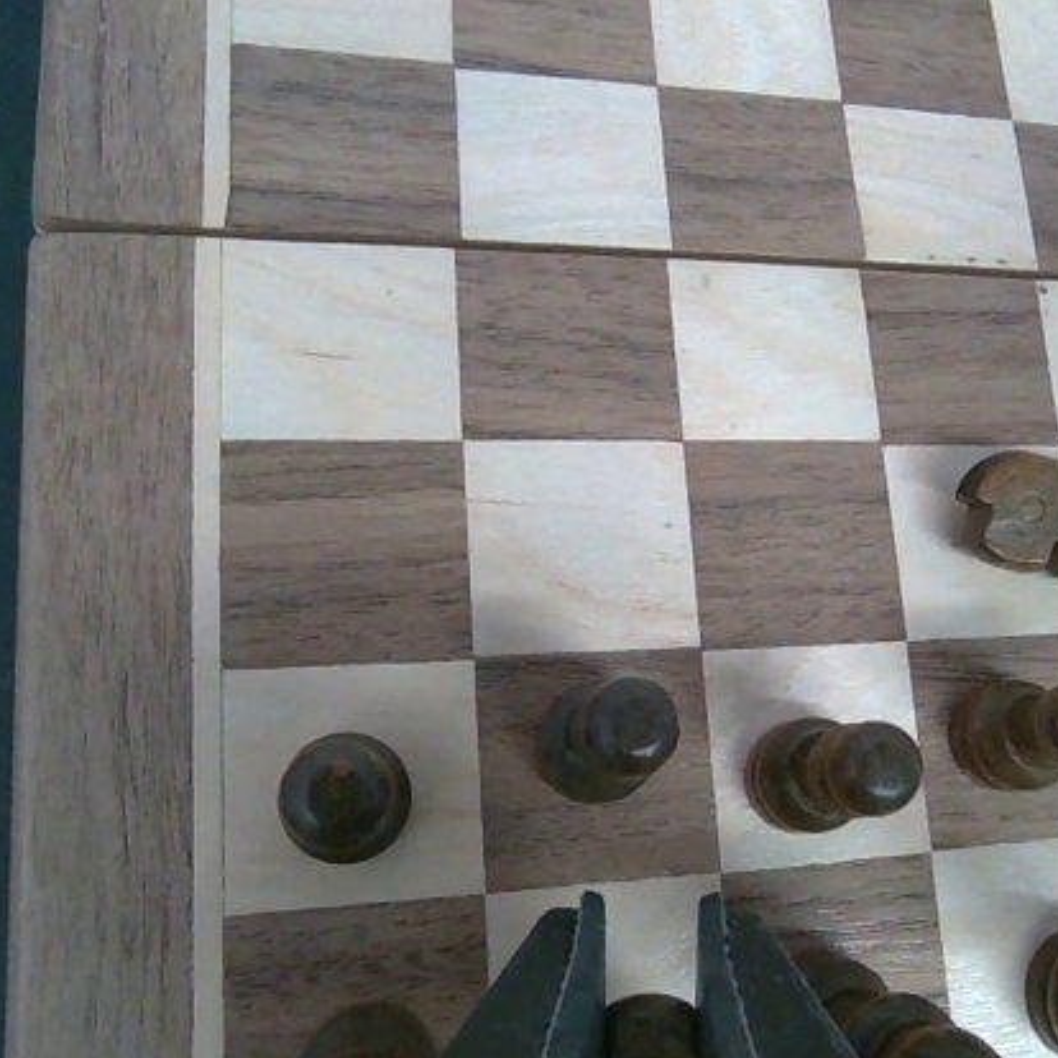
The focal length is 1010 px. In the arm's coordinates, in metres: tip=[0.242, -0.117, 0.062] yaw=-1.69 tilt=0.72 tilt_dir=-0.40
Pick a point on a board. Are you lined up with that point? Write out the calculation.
Board: at (402, 468)
Going straight down, the gripper lands at: (654, 964)
Gap right in the picture ≈ -0.027 m
Gap up in the picture ≈ 0.060 m
Picture right, in the arm's axes = (cos(yaw), sin(yaw)) = (cos(-1.69), sin(-1.69)) = (-0.119, -0.993)
Picture up, in the arm's axes = (-sin(yaw), cos(yaw)) = (0.993, -0.119)
Move = gap right × picture right + gap up × picture up = -0.027 × (-0.119, -0.993) + 0.060 × (0.993, -0.119) = (0.063, 0.020) m
Target = tip + move = (0.242, -0.117) + (0.063, 0.020) = (0.305, -0.097) m
Length of the move = √(0.063² + 0.020²) = 0.066 m
Lined up (within 0.02 m)? 0.066 ≥ 0.02, so no
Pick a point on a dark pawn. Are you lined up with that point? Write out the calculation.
Dark pawn: at (346, 788)
Going straight down, the gripper lands at: (654, 964)
Gap right in the picture ≈ -0.030 m
Gap up in the picture ≈ 0.018 m
Picture right, in the arm's axes = (cos(yaw), sin(yaw)) = (cos(-1.69), sin(-1.69)) = (-0.119, -0.993)
Picture up, in the arm's axes = (-sin(yaw), cos(yaw)) = (0.993, -0.119)
Move = gap right × picture right + gap up × picture up = -0.030 × (-0.119, -0.993) + 0.018 × (0.993, -0.119) = (0.021, 0.028) m
Target = tip + move = (0.242, -0.117) + (0.021, 0.028) = (0.263, -0.089) m
Length of the move = √(0.021² + 0.028²) = 0.035 m
Lined up (within 0.02 m)? 0.035 ≥ 0.02, so no
